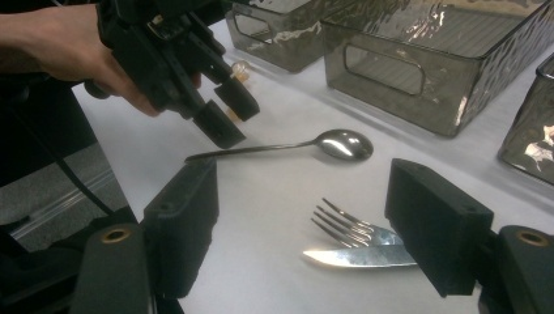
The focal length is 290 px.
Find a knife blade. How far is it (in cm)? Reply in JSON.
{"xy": [375, 257], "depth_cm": 18.5}
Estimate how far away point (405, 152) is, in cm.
24.5
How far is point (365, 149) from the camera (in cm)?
25.2
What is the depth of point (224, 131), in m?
0.228
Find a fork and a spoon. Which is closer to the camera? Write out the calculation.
Fork: pixel (354, 232), depth ≈ 20.3 cm
Spoon: pixel (341, 143), depth ≈ 25.7 cm
Compare the depths: 20.3 < 25.7
Closer: fork
